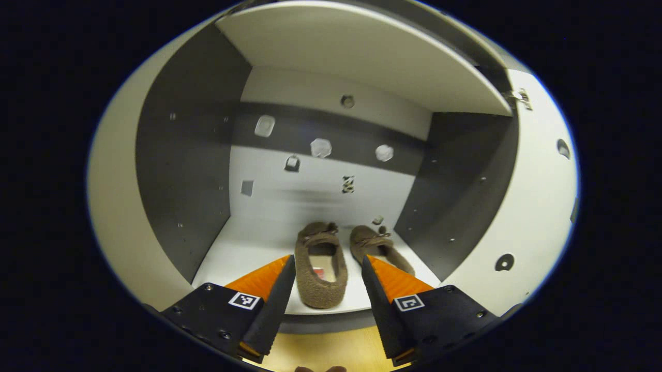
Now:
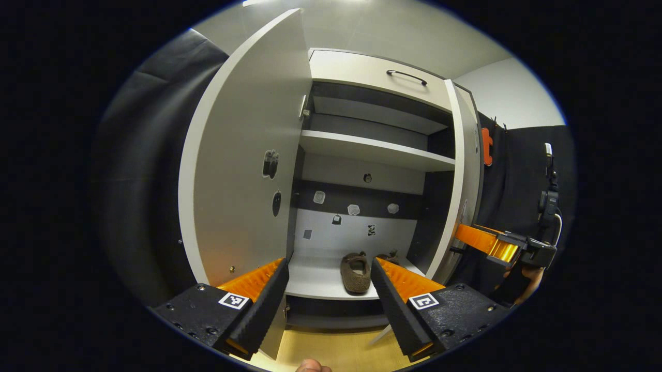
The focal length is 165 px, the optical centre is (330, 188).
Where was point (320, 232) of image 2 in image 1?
[266, 184]
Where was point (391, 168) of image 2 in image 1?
[386, 93]
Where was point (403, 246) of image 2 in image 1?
[391, 212]
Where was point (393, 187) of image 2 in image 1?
[388, 121]
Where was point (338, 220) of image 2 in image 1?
[295, 165]
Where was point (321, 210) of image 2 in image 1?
[268, 147]
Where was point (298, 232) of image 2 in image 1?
[233, 184]
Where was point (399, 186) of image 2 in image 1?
[396, 122]
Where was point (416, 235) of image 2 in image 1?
[411, 198]
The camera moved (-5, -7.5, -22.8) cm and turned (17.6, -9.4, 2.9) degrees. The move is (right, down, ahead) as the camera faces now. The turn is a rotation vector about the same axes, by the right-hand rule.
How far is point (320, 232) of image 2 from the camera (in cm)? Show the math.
In image 1: (266, 184)
Lens distortion: too large to triangulate
Depth by eye ~ 60.1 cm
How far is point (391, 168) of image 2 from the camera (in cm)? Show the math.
In image 1: (386, 93)
Lens distortion: too large to triangulate
Depth by eye ~ 57.7 cm
